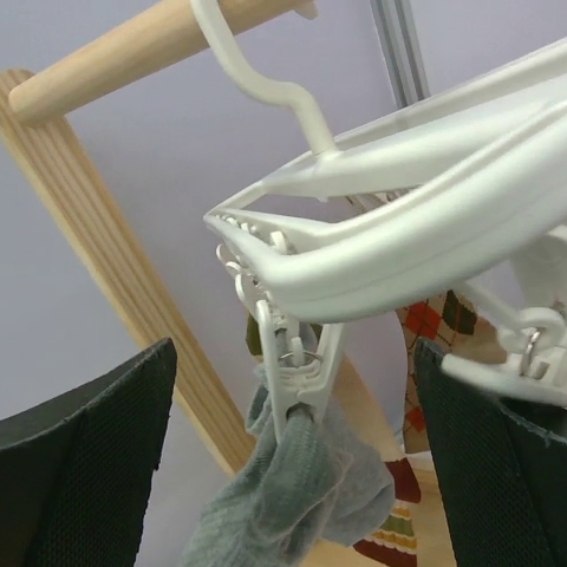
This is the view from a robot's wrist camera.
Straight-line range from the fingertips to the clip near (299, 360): 0.007 m.
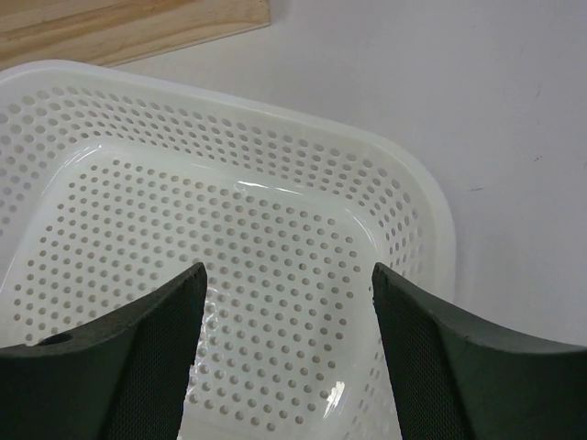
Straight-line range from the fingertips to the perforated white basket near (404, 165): 0.115 m.
